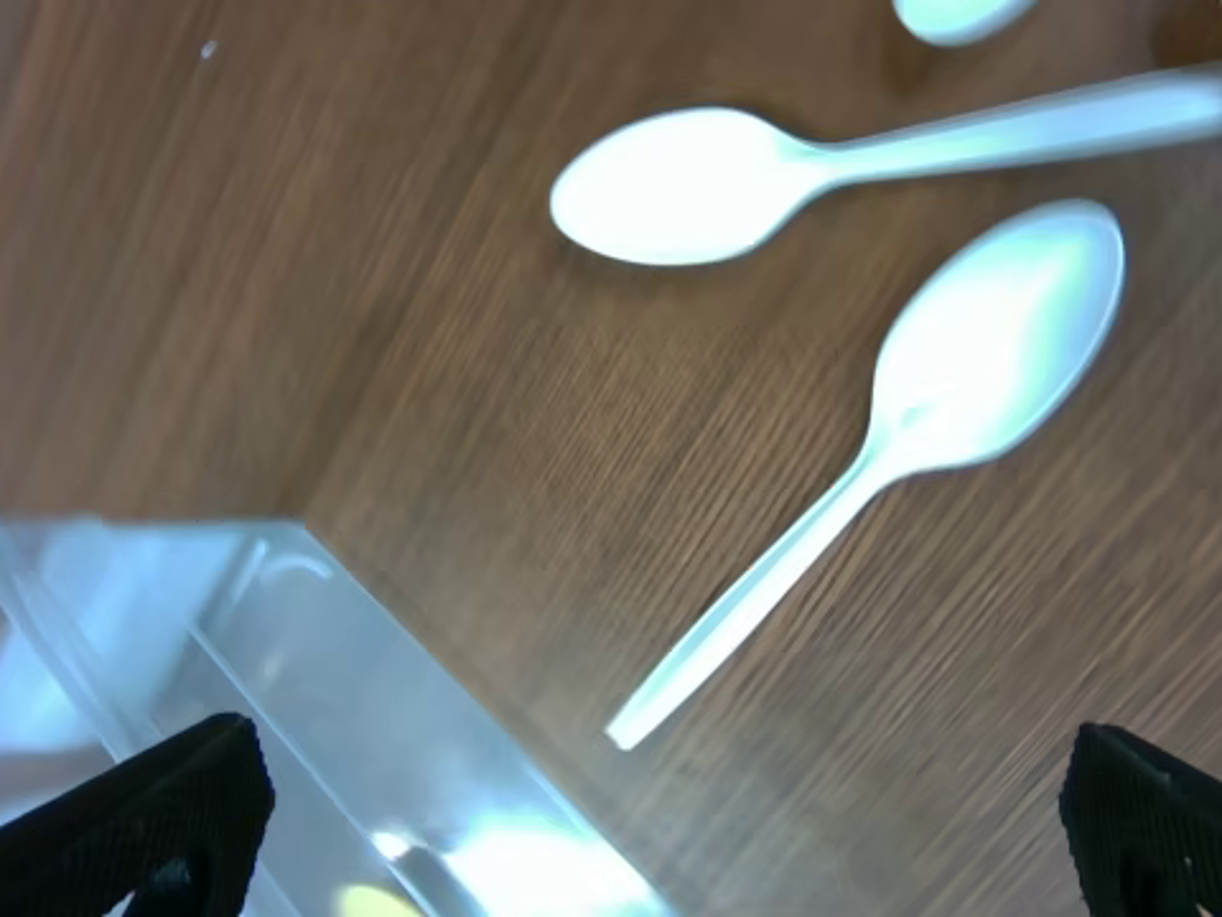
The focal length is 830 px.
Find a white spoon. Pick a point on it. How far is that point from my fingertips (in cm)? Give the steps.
Where the fingertips would meet: at (662, 759), depth ≈ 9.5 cm
White spoon: at (996, 332), depth ≈ 17.8 cm
Ahead = object depth − fingertip depth = 17.8 − 9.5 = 8.3 cm
Right of the fingertips ≈ 7.2 cm
Down from the fingertips ≈ -6.1 cm
Straight-line distance = √(ahead² + right² + down²) = √(8.3² + 7.2² + (-6.1)²) = 12.6 cm
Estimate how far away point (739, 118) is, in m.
0.203
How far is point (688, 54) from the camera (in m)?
0.213
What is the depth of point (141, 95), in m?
0.300
